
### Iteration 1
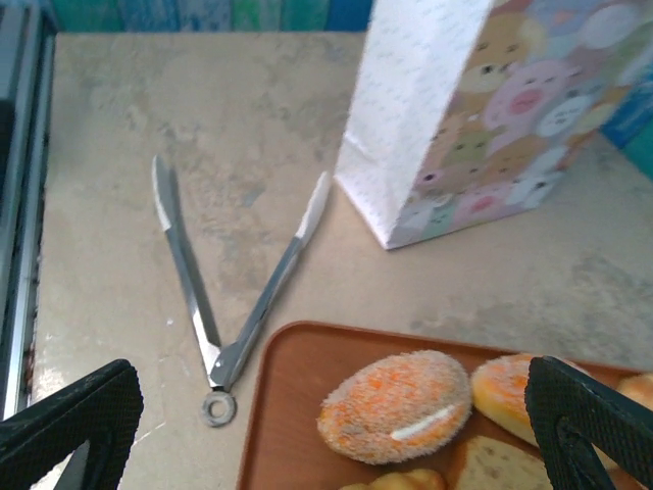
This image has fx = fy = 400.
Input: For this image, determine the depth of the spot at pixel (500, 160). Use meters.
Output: 0.340 meters.

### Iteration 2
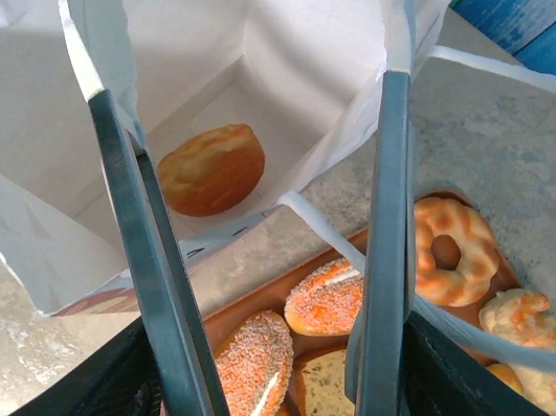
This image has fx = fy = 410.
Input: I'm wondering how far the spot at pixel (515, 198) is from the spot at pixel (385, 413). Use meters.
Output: 0.445 meters.
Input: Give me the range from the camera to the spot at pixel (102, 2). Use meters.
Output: 0.142 meters.
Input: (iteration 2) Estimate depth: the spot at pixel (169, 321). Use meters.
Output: 0.079 meters.
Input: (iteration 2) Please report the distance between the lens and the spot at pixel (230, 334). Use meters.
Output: 0.343 meters.
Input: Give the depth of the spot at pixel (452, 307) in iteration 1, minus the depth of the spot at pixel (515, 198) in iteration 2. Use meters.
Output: -0.087 meters.
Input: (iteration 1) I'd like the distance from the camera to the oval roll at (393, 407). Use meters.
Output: 0.245 meters.
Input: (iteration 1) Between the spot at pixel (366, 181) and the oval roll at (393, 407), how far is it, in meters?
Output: 0.205 meters.
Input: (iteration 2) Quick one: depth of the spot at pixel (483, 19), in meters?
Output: 0.489 meters.
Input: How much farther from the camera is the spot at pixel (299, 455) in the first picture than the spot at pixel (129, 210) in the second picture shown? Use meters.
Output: 0.175 meters.
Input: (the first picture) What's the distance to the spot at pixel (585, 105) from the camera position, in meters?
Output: 0.324 meters.
